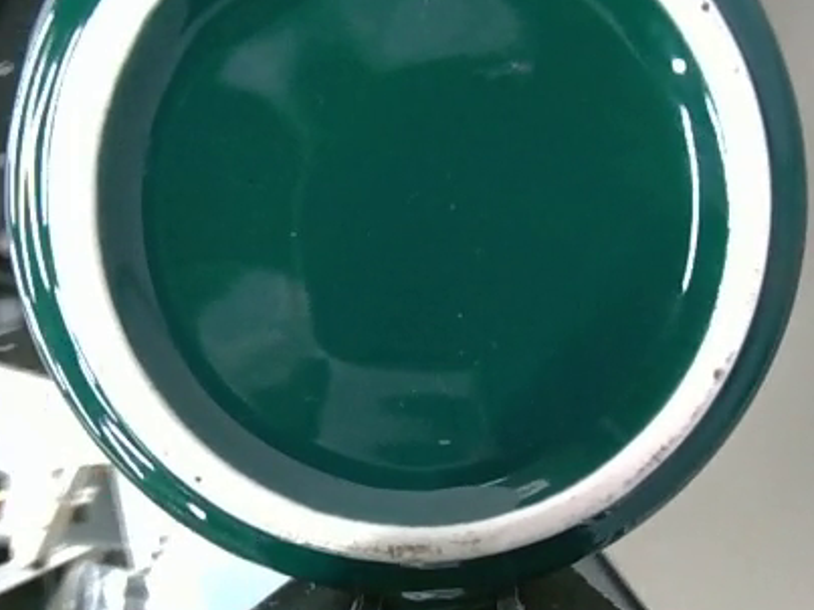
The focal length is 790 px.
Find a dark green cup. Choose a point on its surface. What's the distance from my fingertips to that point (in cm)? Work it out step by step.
Where the fingertips would meet: pixel (446, 496), depth ≈ 14.9 cm
Dark green cup: pixel (407, 194), depth ≈ 8.9 cm
Ahead = object depth - fingertip depth = 8.9 - 14.9 = -6.0 cm
Right of the fingertips ≈ -0.3 cm
Down from the fingertips ≈ -4.2 cm
Straight-line distance = √(ahead² + right² + down²) = √((-6.0)² + (-0.3)² + (-4.2)²) = 7.3 cm
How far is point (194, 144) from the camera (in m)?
0.086
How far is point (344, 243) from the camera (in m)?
0.089
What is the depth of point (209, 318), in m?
0.088
